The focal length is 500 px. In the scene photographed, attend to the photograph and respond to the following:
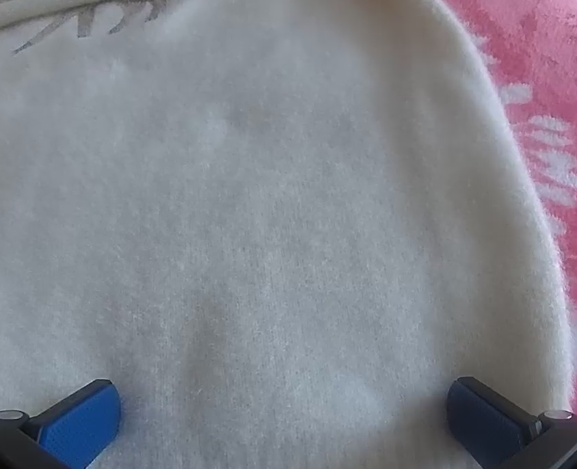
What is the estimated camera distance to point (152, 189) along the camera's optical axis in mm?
192

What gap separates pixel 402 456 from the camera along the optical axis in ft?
0.426

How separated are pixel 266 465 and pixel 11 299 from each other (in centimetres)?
10.8

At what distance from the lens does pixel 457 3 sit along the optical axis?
0.285m

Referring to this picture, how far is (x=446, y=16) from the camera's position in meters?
0.230

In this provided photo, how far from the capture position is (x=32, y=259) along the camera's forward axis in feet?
0.574

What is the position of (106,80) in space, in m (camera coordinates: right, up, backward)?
(-0.090, 0.078, -0.236)

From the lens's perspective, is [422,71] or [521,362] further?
[422,71]

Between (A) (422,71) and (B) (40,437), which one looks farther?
(A) (422,71)

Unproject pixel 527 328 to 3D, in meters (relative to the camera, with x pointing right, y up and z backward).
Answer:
(0.075, -0.029, -0.146)

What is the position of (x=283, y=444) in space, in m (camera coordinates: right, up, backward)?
(-0.001, -0.058, -0.134)

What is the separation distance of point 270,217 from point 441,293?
0.214 feet

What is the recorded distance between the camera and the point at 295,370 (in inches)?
5.77

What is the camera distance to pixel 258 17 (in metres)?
0.262

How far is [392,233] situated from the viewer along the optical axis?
0.572 feet

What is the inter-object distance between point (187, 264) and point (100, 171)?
0.063 metres

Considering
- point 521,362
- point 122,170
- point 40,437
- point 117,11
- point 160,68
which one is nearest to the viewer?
point 40,437

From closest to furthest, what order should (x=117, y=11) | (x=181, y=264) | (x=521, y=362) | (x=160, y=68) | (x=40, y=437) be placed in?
1. (x=40, y=437)
2. (x=521, y=362)
3. (x=181, y=264)
4. (x=160, y=68)
5. (x=117, y=11)

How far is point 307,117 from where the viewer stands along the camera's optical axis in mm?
211

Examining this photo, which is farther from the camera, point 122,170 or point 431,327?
point 122,170

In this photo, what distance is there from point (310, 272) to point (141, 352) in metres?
0.060

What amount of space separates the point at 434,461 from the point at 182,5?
0.875 feet

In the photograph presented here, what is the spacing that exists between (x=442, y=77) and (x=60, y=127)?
174 millimetres
